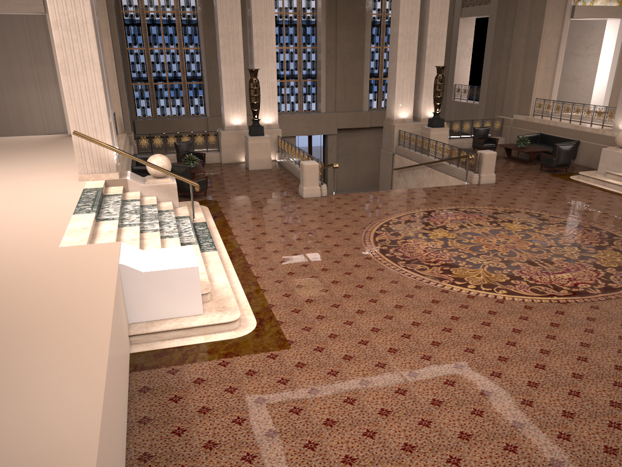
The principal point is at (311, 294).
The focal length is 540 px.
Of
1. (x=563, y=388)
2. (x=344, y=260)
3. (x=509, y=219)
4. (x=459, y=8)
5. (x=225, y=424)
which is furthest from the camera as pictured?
(x=459, y=8)

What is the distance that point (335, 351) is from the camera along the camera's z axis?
636 centimetres

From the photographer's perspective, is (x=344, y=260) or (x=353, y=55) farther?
(x=353, y=55)

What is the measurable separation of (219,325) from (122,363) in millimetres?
1587

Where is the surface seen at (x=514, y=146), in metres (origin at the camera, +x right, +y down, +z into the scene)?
(6.45, -4.70, 16.99)

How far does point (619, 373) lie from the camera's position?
231 inches

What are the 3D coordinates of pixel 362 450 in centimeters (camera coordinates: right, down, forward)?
(46, 138, 477)

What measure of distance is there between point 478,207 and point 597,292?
187 inches

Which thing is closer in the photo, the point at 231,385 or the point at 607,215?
the point at 231,385

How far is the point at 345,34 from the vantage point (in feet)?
76.1

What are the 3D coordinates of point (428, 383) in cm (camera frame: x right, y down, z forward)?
(126, 95, 572)

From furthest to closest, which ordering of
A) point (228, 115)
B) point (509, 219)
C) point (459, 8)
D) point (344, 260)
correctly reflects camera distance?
point (459, 8)
point (228, 115)
point (509, 219)
point (344, 260)

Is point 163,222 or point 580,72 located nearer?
point 163,222

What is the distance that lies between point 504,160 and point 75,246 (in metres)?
14.3

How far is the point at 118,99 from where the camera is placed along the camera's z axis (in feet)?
49.7

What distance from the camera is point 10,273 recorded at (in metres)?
6.08

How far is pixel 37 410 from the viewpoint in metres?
3.75

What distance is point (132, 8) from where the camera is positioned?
835 inches

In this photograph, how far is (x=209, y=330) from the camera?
6.75 m

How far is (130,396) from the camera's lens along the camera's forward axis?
5539 millimetres

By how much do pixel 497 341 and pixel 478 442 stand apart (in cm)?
200

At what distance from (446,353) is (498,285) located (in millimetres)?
2366

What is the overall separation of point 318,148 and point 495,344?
66.0 feet
